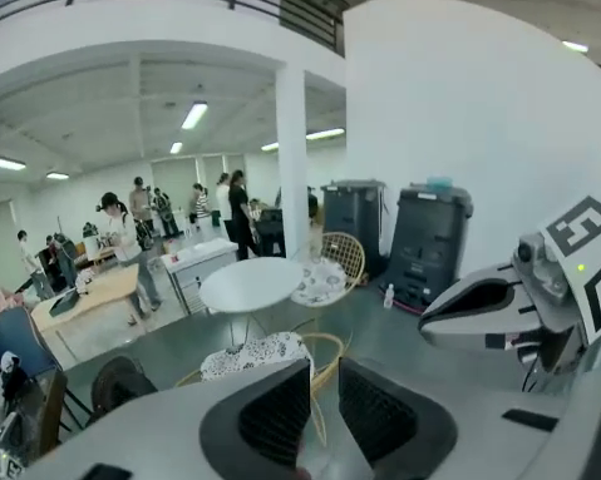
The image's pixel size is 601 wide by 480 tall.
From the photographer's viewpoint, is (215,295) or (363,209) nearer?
(215,295)

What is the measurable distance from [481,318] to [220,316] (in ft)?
6.407

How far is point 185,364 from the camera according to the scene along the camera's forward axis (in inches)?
44.99

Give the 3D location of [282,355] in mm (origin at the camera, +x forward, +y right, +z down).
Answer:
(652, -77, 441)

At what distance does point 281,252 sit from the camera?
266.8 cm

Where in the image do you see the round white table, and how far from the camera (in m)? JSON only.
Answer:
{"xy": [254, 283], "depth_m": 0.890}

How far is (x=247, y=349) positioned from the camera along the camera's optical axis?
0.714m

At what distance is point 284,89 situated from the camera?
70.29 inches

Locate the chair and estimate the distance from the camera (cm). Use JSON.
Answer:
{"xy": [254, 356], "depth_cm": 67.6}

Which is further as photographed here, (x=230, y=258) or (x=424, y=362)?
(x=230, y=258)

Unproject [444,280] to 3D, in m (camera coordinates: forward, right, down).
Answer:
(1.184, 1.103, 0.288)

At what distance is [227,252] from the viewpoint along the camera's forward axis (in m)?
1.794

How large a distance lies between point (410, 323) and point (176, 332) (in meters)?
2.065

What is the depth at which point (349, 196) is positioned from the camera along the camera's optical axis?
5.620ft

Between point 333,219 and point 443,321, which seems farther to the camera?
point 333,219

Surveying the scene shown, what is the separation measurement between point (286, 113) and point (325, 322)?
2.080m

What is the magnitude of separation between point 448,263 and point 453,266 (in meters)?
0.061

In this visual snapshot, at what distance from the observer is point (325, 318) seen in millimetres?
1509

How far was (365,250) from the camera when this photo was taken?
182.3 cm
